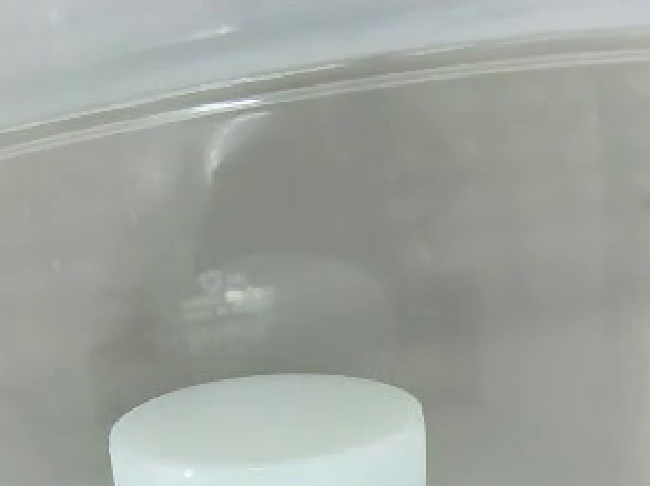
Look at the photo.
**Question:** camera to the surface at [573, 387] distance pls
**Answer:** Looking through the camera, the surface at [573, 387] is about 16.3 cm away.

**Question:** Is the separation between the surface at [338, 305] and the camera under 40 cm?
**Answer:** Yep

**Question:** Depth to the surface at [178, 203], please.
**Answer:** The picture puts the surface at [178, 203] at a depth of 14.8 cm.

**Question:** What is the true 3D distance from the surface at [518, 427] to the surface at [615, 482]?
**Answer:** The surface at [518, 427] and the surface at [615, 482] sit about 3.0 cm from each other.

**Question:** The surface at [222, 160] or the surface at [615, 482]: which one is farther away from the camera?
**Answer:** Between the surface at [615, 482] and the surface at [222, 160], the one that lies farther from the camera is the surface at [615, 482].

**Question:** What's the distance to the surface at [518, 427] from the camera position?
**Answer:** From the lens, the surface at [518, 427] is about 16.5 cm away.

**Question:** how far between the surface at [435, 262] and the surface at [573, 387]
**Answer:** The distance of the surface at [435, 262] from the surface at [573, 387] is about 4.1 cm.

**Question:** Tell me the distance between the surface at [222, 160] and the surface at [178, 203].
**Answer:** Straight-line distance, the surface at [222, 160] to the surface at [178, 203]: 1.1 cm.

